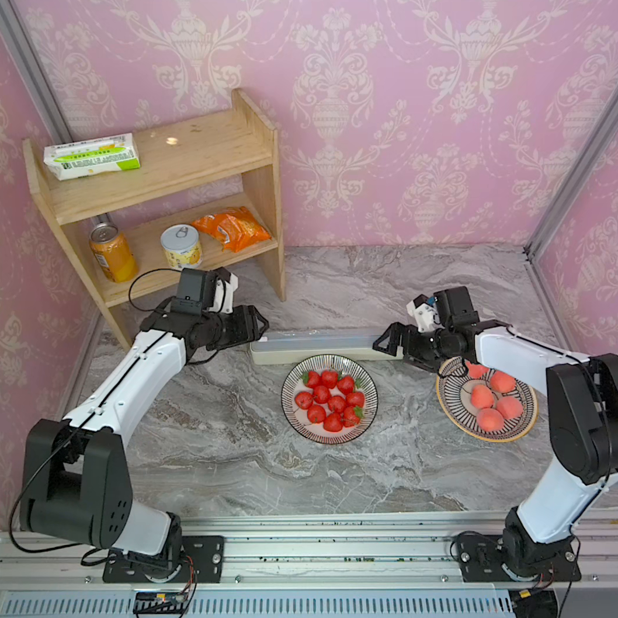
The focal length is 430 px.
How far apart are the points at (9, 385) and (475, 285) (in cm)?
107.9
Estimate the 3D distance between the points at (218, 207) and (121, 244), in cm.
27.9
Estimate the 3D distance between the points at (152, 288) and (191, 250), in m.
0.114
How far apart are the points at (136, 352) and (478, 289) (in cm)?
89.5
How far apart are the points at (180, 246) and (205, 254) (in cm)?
7.4
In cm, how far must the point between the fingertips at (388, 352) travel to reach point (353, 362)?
8.0
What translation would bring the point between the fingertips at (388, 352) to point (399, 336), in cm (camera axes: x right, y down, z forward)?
0.5, -4.5, -8.6
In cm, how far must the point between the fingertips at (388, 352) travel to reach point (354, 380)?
9.7
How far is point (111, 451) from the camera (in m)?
0.427
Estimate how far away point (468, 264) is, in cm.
120.2
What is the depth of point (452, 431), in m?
0.899
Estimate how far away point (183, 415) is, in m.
0.922
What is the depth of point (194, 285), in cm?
67.9
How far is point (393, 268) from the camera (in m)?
1.192
